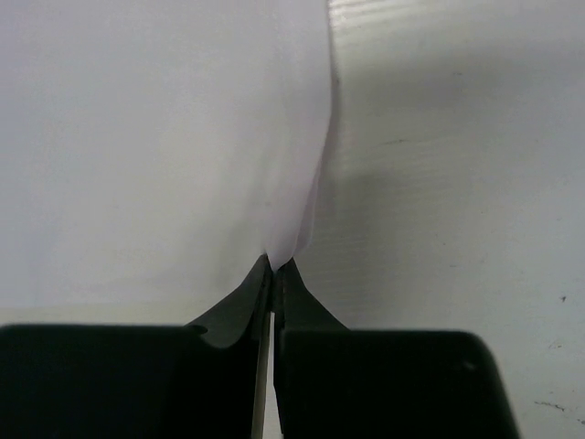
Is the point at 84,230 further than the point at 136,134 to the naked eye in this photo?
Yes

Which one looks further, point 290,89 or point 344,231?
point 344,231

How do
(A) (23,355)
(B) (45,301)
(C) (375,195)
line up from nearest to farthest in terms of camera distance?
1. (A) (23,355)
2. (C) (375,195)
3. (B) (45,301)

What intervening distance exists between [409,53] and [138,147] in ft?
0.360

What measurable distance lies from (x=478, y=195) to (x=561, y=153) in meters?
0.031

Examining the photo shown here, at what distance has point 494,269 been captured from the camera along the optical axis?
15.2 centimetres

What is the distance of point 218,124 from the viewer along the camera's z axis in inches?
5.48

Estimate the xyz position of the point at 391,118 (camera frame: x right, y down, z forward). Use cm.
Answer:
(3.6, -3.9, 13.1)

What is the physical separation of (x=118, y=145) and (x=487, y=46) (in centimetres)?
14.3

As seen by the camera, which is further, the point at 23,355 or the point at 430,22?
the point at 430,22

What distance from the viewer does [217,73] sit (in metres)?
0.131

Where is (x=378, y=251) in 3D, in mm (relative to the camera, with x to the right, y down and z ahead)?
(37, 11, 155)

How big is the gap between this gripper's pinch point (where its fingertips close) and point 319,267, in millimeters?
22

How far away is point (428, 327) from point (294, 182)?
0.095 meters

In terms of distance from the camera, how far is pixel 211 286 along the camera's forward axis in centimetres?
17.4

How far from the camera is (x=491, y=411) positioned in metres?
0.029

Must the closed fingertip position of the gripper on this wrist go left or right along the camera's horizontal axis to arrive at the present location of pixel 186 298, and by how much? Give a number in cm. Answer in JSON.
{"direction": "left", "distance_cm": 4.7}

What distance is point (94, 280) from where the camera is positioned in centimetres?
18.1

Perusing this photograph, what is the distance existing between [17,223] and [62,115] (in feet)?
0.211

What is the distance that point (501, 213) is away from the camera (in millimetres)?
141

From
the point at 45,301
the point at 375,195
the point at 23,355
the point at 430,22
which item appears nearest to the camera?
the point at 23,355

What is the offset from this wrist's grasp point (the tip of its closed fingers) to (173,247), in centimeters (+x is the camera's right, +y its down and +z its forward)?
(-4.9, -0.6, 1.7)

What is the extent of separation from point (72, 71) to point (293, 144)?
90 millimetres

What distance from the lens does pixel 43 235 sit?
0.566 feet

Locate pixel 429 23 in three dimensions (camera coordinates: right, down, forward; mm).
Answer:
(45, -66, 117)

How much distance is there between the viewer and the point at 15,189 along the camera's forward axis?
163mm

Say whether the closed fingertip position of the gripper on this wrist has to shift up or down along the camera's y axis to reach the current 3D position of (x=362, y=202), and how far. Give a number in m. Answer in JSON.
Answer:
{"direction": "up", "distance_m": 0.026}
